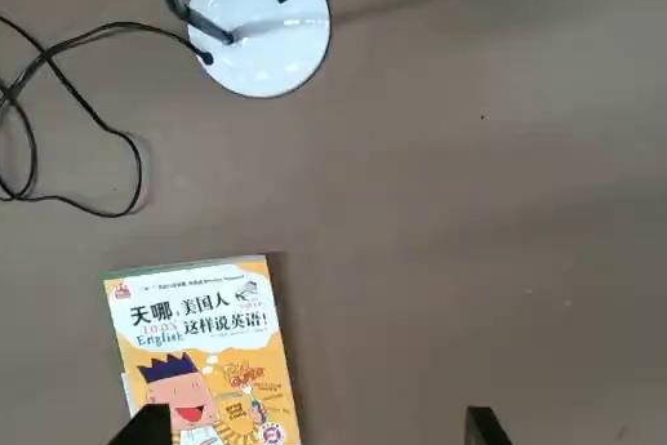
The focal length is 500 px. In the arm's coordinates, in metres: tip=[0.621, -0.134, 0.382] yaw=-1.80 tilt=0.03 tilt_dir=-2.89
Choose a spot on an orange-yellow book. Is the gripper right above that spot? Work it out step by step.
Orange-yellow book: pixel (204, 366)
Where the gripper would land: (341, 242)
Error right in the picture ≈ -0.150 m
Error up in the picture ≈ -0.132 m
Picture right, in the arm's axes = (cos(yaw), sin(yaw)) = (cos(-1.80), sin(-1.80)) = (-0.227, -0.974)
Picture up, in the arm's axes = (-sin(yaw), cos(yaw)) = (0.974, -0.227)
Move = error right × picture right + error up × picture up = -0.150 × (-0.227, -0.974) + (-0.132) × (0.974, -0.227) = (-0.095, 0.176) m
New position = tip + move = (0.621, -0.134) + (-0.095, 0.176) = (0.526, 0.042) m
Length of the move = √((-0.095)² + 0.176²) = 0.200 m
Lined up (within 0.02 m)? 0.200 ≥ 0.02, so no
